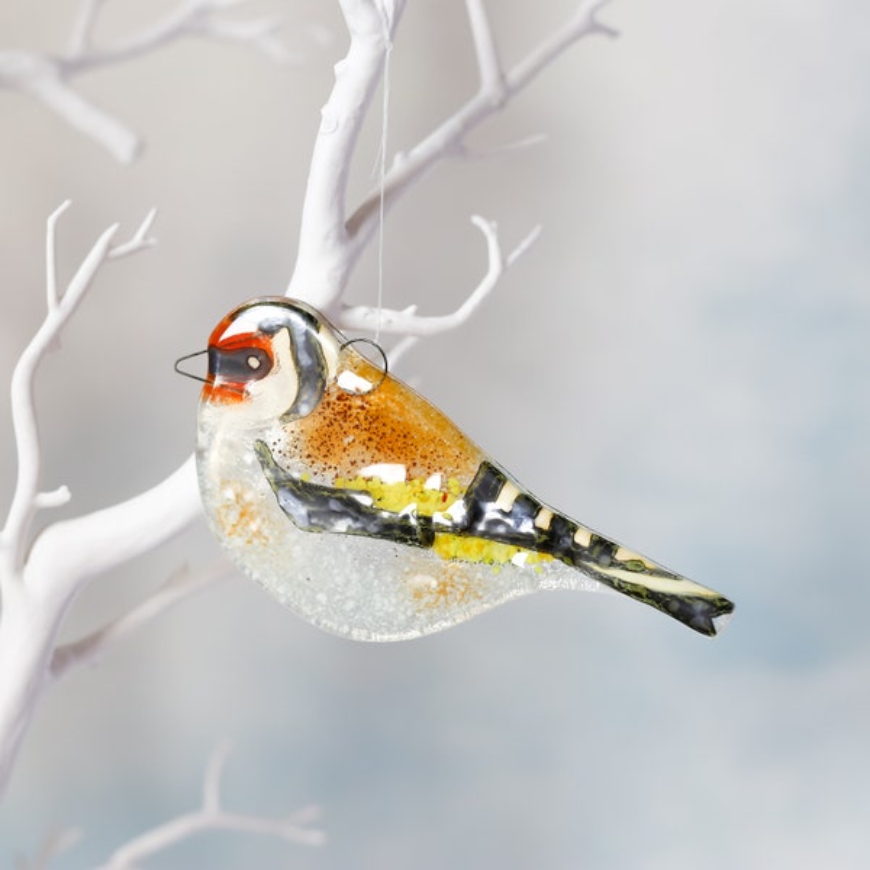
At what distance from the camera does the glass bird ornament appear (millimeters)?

Around 388 millimeters.

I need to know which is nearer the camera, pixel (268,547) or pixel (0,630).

Pixel (268,547).

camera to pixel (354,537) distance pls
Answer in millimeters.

Around 390 millimeters.

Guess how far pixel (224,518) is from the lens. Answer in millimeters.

Around 395 millimeters.

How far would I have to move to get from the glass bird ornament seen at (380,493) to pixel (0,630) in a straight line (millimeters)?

Around 177 millimeters.

